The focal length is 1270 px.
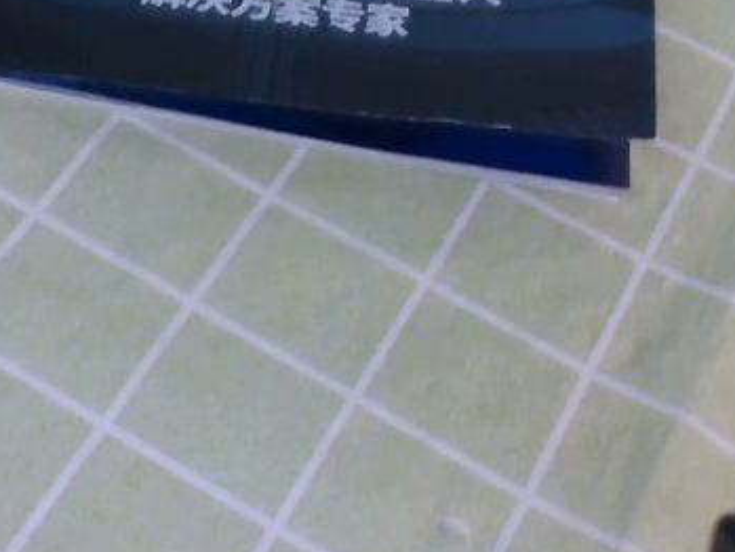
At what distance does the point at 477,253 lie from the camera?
0.343 m

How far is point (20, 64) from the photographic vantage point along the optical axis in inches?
13.31

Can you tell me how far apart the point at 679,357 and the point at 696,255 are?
3.2 cm

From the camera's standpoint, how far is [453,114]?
0.344m

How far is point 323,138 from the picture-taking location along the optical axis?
348 mm

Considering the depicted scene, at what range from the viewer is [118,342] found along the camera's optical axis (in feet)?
1.024

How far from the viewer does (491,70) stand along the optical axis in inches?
13.84

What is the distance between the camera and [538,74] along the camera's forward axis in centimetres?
35.3

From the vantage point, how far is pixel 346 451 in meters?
0.310

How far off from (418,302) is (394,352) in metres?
0.016

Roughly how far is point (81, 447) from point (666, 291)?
160 millimetres

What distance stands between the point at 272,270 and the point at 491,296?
58mm

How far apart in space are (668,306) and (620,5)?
88 millimetres

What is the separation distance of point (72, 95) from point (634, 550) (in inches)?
7.34

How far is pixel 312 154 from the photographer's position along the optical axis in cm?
34.8

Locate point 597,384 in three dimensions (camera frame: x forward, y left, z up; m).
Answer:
(0.332, -0.058, -0.028)

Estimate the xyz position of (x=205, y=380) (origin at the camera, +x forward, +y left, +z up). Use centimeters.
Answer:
(31.2, 4.0, -2.6)

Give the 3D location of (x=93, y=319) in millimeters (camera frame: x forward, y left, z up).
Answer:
(314, 68, -11)
